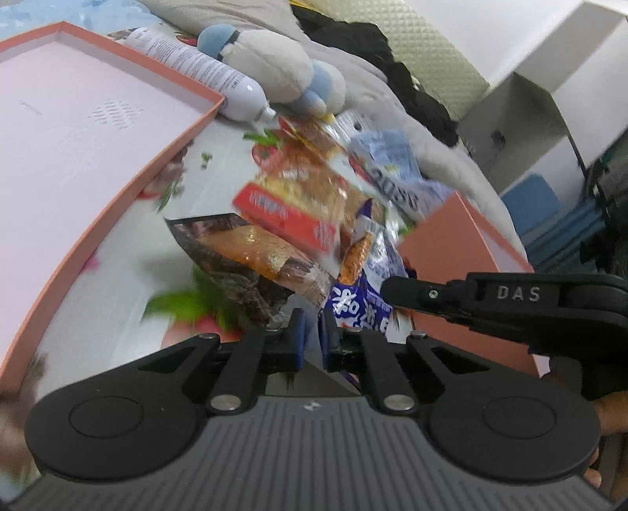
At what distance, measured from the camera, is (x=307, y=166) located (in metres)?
0.36

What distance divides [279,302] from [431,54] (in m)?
2.02

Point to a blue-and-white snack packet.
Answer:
(353,303)

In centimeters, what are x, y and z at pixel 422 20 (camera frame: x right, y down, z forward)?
(68.8, -144.4, 136.0)

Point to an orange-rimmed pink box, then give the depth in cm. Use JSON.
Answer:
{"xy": [101, 231], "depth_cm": 15.3}

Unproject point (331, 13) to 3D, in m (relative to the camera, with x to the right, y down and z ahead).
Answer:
(0.105, -1.418, 1.368)

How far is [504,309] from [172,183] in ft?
0.85

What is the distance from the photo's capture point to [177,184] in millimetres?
238

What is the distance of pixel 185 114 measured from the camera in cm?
29.1

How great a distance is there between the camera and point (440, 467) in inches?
1.47

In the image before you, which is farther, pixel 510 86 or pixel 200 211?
pixel 510 86

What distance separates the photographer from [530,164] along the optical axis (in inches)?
62.34

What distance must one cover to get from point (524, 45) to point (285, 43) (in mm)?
2233

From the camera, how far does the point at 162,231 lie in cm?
20.1

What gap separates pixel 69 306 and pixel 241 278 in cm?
11.1

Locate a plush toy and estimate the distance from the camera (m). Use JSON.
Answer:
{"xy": [274, 66], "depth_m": 0.332}

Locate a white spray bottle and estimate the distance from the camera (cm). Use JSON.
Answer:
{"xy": [196, 66], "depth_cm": 28.7}

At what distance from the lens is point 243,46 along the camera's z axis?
0.32m

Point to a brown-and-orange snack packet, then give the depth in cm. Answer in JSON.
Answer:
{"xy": [250, 259], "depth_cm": 15.7}

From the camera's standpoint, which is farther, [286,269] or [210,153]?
[210,153]

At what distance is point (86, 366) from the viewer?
0.378 ft

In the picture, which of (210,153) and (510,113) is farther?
(510,113)
